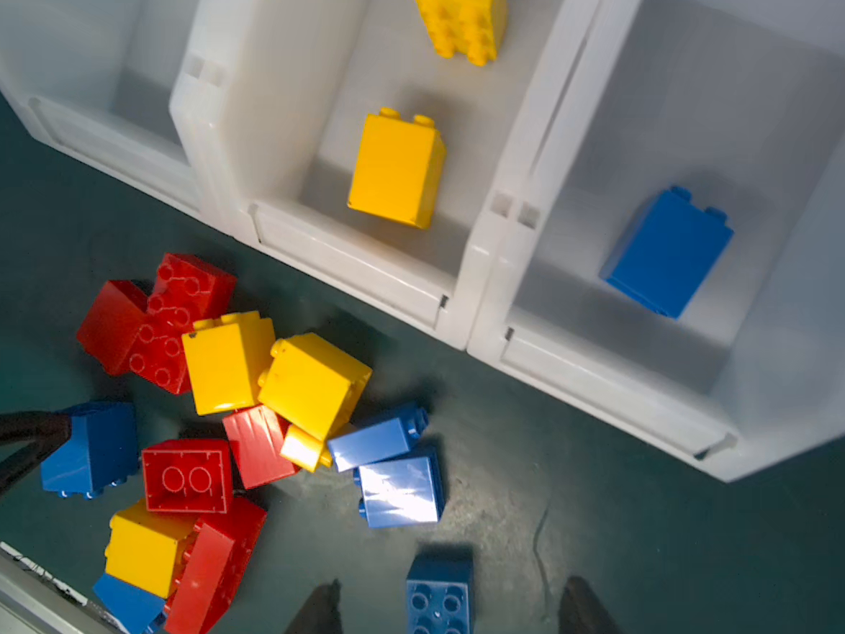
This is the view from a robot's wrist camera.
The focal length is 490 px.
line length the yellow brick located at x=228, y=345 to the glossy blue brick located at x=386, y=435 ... 0.09 m
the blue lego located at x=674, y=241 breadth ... 0.04 m
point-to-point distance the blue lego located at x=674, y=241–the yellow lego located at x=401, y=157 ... 0.12 m
